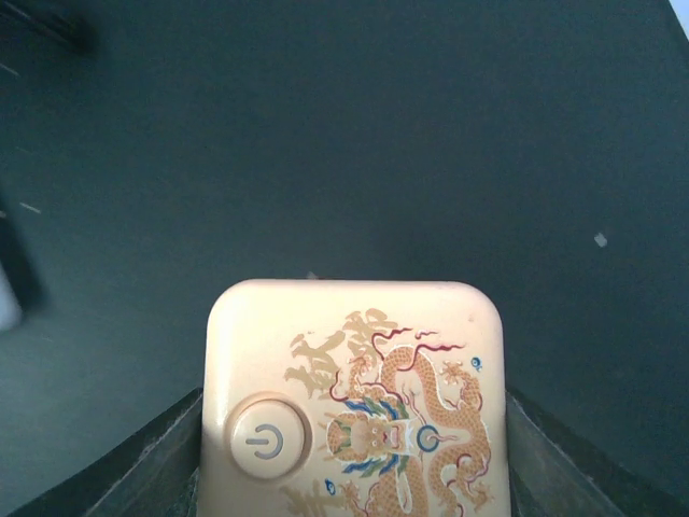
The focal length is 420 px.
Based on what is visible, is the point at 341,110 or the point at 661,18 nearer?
the point at 341,110

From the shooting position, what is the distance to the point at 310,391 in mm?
79

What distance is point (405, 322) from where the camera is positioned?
85 millimetres

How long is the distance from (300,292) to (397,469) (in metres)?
0.039

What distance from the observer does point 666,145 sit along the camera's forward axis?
0.323 metres

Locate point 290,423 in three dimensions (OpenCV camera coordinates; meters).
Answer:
(-0.009, 0.030, 0.077)

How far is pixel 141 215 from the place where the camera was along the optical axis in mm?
245

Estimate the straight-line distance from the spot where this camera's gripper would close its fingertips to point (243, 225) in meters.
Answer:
0.180

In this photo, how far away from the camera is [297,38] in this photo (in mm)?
270

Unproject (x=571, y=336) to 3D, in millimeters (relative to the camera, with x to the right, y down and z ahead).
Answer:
(163, 54, 295)

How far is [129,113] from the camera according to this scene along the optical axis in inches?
9.73

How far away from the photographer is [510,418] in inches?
3.22

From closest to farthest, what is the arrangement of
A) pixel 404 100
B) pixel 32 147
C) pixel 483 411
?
pixel 483 411
pixel 32 147
pixel 404 100

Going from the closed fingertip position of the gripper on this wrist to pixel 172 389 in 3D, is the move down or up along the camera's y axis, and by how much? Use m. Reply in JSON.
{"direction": "down", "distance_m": 0.041}

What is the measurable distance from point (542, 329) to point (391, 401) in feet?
0.819

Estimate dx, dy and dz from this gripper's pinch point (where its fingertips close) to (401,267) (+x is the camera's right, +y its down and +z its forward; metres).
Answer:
(0.037, -0.028, 0.178)

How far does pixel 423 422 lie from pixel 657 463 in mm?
330

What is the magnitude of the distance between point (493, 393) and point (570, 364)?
0.253 m

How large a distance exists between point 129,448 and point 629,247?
0.350 m

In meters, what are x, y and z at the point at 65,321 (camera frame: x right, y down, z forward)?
(-0.154, 0.034, 0.233)

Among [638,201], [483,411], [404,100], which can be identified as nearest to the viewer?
[483,411]

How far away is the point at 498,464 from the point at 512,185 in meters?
0.250

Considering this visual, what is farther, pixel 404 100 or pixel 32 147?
pixel 404 100

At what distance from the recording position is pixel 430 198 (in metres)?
0.281

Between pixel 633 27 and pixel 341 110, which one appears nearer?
pixel 341 110

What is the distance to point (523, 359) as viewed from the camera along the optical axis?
28.7 cm

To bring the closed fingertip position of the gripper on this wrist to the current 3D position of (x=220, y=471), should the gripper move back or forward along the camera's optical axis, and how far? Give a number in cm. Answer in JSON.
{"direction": "back", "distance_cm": 1.7}
